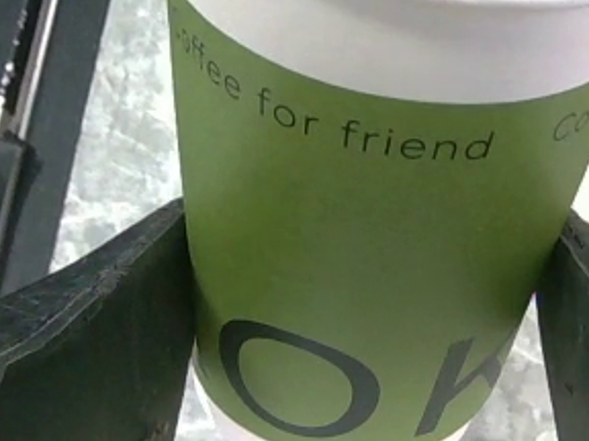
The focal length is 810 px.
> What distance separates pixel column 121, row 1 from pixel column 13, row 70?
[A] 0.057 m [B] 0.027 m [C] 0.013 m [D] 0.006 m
A
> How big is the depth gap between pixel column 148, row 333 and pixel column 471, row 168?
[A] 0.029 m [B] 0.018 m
A
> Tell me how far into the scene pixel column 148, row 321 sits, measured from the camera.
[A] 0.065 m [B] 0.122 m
B
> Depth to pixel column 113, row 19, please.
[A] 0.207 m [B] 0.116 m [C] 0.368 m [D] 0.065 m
C
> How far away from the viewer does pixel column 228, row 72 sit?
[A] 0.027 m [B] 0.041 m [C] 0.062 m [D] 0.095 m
D
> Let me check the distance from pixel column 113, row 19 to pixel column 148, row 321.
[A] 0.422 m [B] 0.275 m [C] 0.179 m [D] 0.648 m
B
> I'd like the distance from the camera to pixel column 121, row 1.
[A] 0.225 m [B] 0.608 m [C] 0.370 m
C
